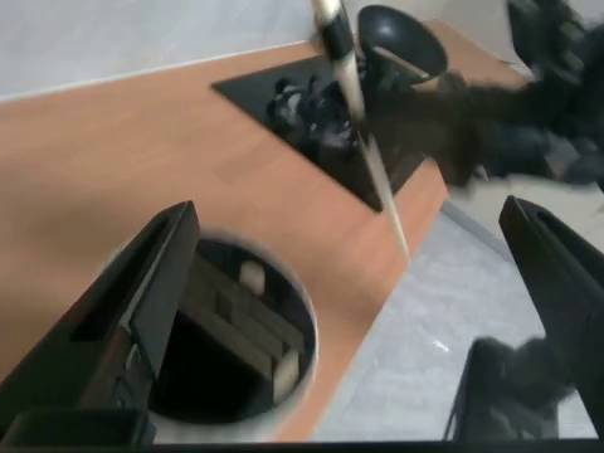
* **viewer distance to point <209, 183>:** 67 cm
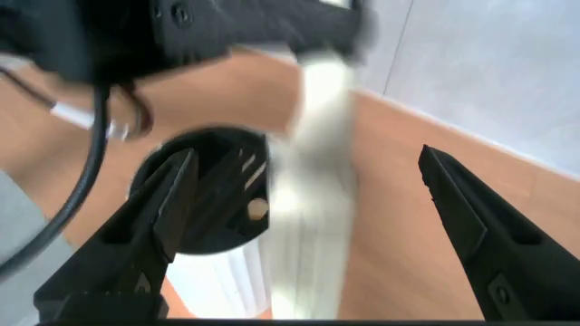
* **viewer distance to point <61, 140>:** 61 cm
